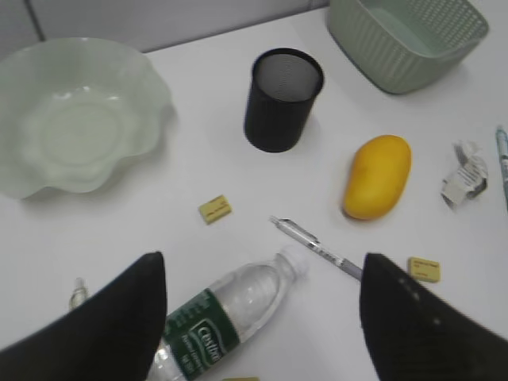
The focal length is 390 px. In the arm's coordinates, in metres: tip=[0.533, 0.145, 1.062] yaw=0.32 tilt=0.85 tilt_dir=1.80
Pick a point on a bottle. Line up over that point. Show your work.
Bottle: at (231, 317)
Where the gripper would land: (226, 344)
Gap right in the image ≈ 0.004 m
Gap up in the image ≈ 0.021 m
Image right, in the arm's axes = (cos(yaw), sin(yaw)) = (cos(0.32), sin(0.32)) = (0.949, 0.315)
Image up, in the arm's axes = (-sin(yaw), cos(yaw)) = (-0.315, 0.949)
Move = gap right × image right + gap up × image up = 0.004 × (0.949, 0.315) + 0.021 × (-0.315, 0.949) = (-0.003, 0.021) m
Target = tip + move = (0.533, 0.145) + (-0.003, 0.021) = (0.530, 0.166) m
Length of the move = √((-0.003)² + 0.021²) = 0.021 m
Lined up before moving (within 0.02 m)? 0.021 ≥ 0.02, so no
